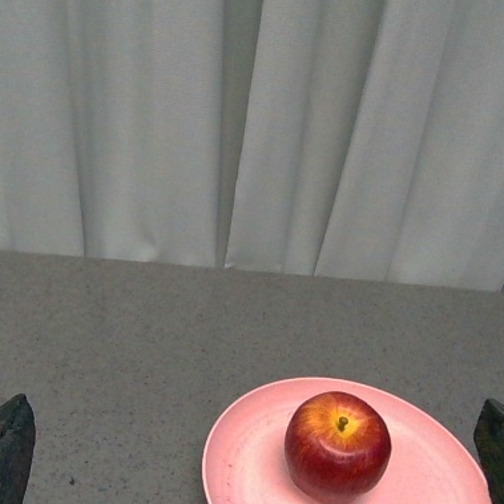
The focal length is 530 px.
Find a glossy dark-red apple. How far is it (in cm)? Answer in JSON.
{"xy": [337, 435], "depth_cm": 38.8}
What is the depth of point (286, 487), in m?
0.424
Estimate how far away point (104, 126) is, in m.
0.653
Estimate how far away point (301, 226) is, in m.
0.713
